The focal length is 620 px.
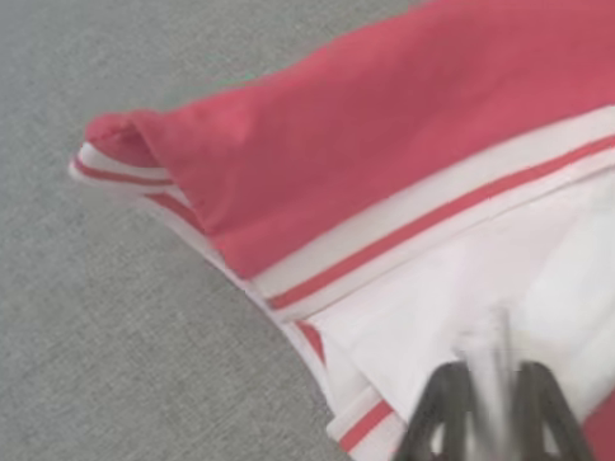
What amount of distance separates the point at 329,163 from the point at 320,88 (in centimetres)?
1.8

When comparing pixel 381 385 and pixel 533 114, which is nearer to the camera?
pixel 381 385

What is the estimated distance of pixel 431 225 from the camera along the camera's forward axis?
0.16 meters

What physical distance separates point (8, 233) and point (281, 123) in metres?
0.11

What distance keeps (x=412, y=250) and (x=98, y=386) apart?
0.10 meters

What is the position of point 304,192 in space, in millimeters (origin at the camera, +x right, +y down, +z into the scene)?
(0, -9, 167)

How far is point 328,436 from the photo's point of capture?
159 mm

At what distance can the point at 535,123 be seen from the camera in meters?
0.17

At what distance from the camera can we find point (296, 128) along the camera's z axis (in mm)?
164

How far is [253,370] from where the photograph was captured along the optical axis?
0.17m

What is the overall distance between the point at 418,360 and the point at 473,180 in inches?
2.05

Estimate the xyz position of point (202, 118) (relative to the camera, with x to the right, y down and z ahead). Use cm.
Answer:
(-2.3, -2.5, 16.1)

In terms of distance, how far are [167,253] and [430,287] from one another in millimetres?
89

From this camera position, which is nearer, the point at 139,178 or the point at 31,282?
the point at 139,178

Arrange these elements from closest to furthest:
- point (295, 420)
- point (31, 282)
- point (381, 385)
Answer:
1. point (381, 385)
2. point (295, 420)
3. point (31, 282)

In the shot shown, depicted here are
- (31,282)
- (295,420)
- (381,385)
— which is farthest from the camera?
(31,282)

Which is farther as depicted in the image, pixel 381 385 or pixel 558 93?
pixel 558 93

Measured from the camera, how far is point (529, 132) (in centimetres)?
16.4

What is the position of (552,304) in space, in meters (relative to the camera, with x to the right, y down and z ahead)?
(0.043, 0.013, 0.105)

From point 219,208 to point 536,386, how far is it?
0.320 feet

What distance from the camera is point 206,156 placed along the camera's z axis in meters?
0.16

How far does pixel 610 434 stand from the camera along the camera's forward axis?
0.13m

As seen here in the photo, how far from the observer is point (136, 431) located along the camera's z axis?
0.577 ft
